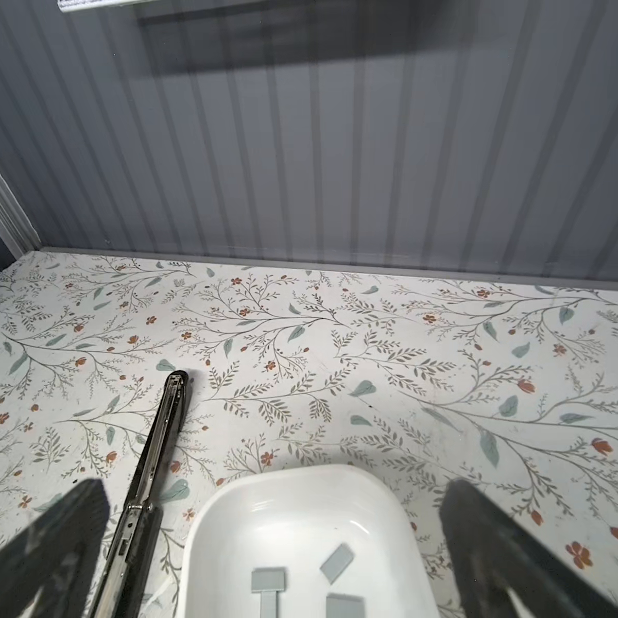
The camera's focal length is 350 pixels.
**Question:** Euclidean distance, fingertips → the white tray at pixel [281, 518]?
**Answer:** About 24.6 centimetres from the white tray at pixel [281, 518].

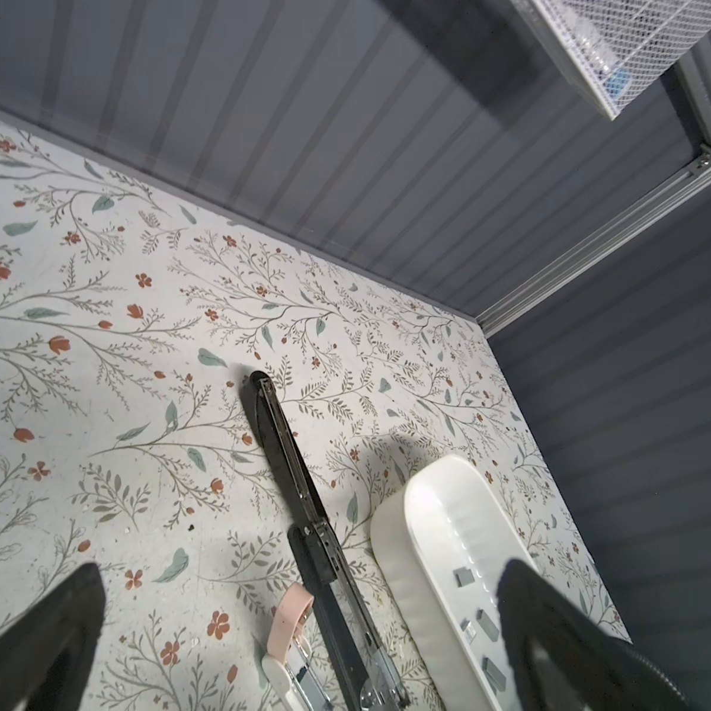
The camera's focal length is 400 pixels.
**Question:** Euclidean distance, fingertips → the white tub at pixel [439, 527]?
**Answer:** About 43.1 centimetres from the white tub at pixel [439, 527].

